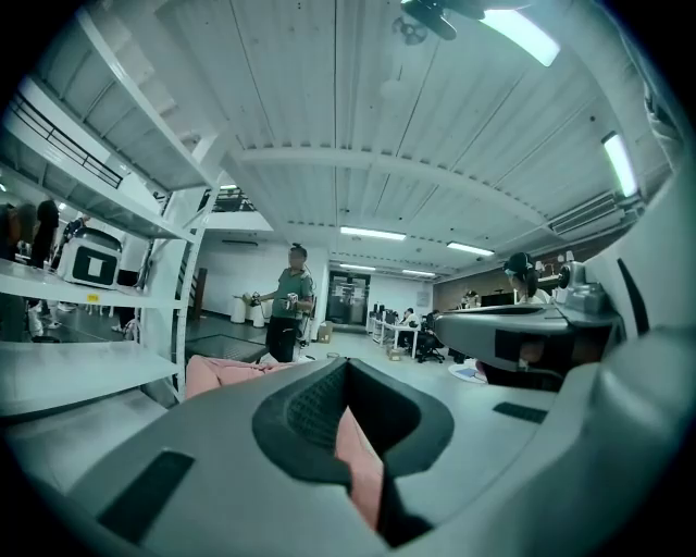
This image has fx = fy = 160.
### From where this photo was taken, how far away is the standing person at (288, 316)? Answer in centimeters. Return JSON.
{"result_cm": 173}

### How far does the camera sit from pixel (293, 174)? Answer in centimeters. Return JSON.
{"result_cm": 217}

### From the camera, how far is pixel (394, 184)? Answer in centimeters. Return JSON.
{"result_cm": 218}

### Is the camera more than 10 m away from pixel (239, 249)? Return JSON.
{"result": false}

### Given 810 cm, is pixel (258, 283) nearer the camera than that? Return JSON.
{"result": true}

